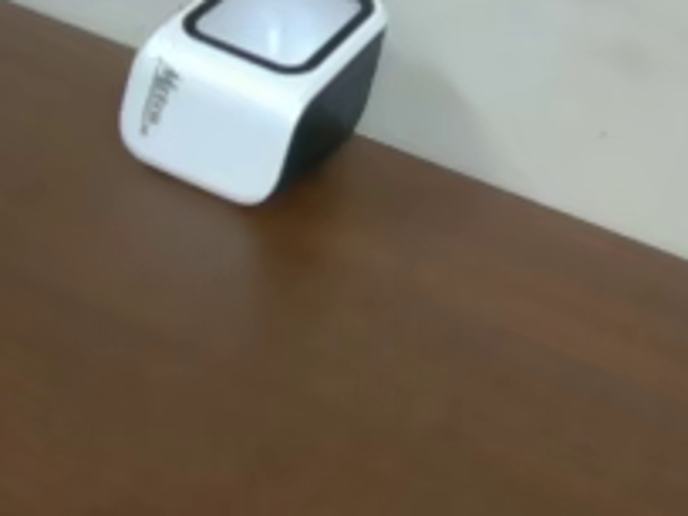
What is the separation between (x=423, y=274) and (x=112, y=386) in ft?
0.58

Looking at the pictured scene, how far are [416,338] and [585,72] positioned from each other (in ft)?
0.71

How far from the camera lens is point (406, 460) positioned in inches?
15.92

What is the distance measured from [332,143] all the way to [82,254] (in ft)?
0.58

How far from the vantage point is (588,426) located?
1.476ft

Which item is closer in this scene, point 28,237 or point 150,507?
point 150,507

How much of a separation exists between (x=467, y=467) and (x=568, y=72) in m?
0.28

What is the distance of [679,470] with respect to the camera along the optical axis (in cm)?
43.6

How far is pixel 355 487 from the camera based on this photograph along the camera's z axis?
0.39m

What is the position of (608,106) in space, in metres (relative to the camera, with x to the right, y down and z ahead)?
(0.151, -0.086, 0.609)

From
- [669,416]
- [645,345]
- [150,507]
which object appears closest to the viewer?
[150,507]

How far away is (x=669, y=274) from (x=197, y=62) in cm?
27.6

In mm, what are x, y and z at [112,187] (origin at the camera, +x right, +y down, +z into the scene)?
(-107, -33, 541)

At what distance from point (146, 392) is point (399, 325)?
0.13 m

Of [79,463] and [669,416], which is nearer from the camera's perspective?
[79,463]

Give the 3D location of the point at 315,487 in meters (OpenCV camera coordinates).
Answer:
(-0.009, 0.079, 0.381)

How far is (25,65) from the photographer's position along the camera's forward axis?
2.112 feet

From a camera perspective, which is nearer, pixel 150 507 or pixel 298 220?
pixel 150 507

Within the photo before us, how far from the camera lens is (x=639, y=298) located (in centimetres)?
56.2

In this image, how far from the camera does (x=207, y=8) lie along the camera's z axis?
579 millimetres

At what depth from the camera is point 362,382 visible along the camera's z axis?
1.453 ft

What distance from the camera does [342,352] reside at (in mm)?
460

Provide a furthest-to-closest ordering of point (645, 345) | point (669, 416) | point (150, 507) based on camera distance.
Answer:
point (645, 345) > point (669, 416) > point (150, 507)
